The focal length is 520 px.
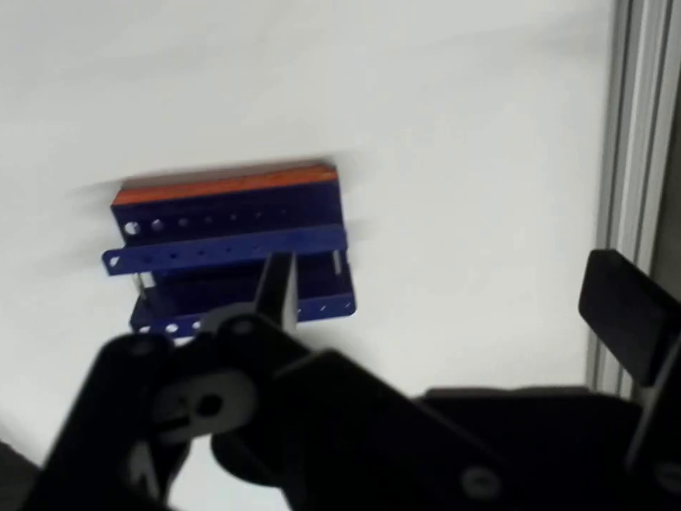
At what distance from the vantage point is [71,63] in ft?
1.25

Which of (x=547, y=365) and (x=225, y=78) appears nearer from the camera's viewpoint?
(x=225, y=78)

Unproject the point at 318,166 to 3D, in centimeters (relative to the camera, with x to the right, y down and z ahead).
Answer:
(-1.8, -7.2, 42.5)

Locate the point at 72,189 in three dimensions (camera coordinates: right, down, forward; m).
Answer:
(-0.215, -0.053, 0.426)

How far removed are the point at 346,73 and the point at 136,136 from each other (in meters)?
0.17

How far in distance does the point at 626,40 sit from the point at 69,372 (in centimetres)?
56.7

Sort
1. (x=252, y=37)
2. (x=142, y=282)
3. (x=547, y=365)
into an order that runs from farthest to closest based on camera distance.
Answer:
(x=547, y=365), (x=142, y=282), (x=252, y=37)

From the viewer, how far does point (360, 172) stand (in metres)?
0.43

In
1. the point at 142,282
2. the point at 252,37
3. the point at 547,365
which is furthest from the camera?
the point at 547,365

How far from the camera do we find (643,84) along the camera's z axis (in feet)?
1.26

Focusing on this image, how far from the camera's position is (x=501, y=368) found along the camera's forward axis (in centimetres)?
55.0

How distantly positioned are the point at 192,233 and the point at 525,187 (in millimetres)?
280

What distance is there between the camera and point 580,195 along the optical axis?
446 millimetres

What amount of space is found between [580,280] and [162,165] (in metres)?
0.39

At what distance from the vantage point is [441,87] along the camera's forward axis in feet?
1.30

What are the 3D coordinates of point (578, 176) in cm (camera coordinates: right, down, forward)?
(20.3, -6.7, 43.7)

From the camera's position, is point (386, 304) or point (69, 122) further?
point (386, 304)

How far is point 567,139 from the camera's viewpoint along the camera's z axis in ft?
1.38

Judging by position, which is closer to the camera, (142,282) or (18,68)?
(18,68)

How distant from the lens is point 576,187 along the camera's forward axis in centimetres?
44.2

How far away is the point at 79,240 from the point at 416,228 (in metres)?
0.29

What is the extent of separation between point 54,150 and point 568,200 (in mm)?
422

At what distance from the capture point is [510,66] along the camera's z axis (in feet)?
1.28
